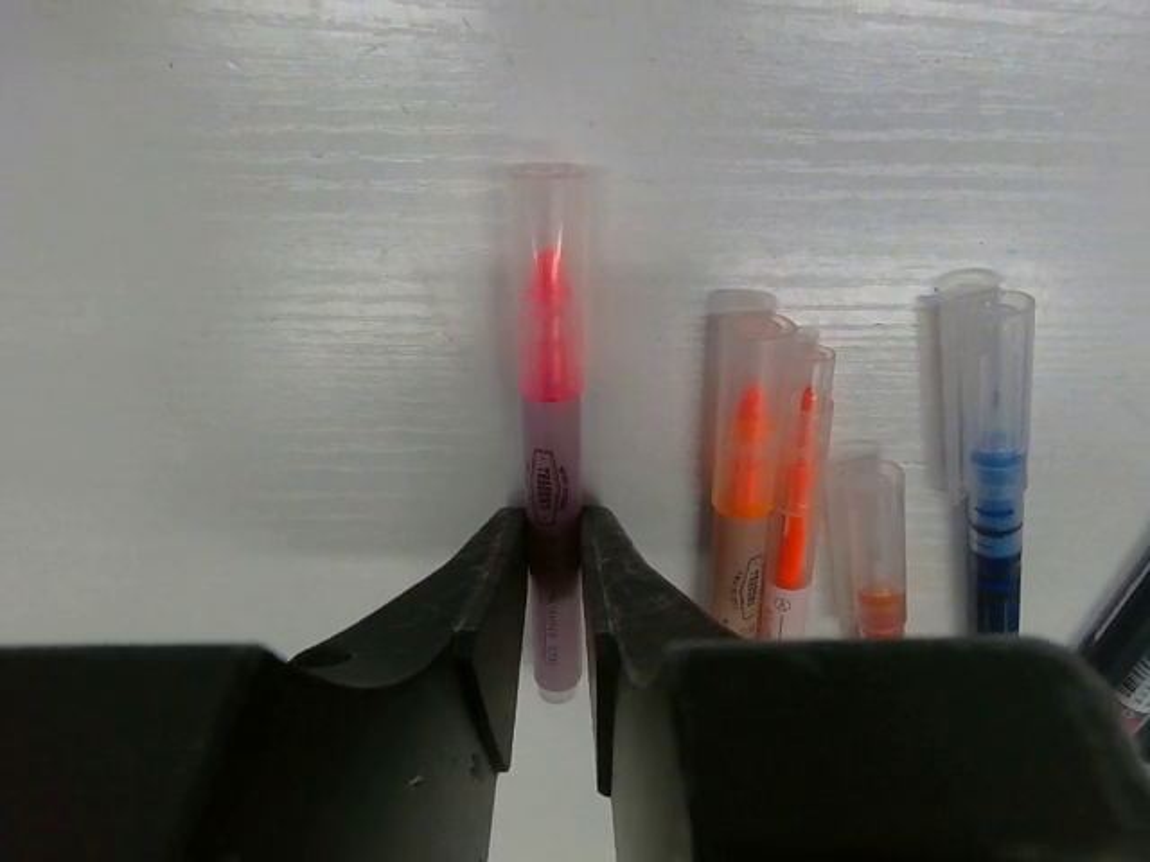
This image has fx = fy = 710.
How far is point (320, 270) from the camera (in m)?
0.122
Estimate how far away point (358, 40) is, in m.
0.104
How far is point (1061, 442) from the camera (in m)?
0.138
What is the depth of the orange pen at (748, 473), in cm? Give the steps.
Actual size: about 1.1 cm
Endpoints: (715, 472), (774, 474)
Size in pixels = sqrt((774 - 715)^2 + (474 - 472)^2) = 59 px
Depth = focal length * actual size / size in pixels = 710 * 1.1 / 59 = 13.2 cm
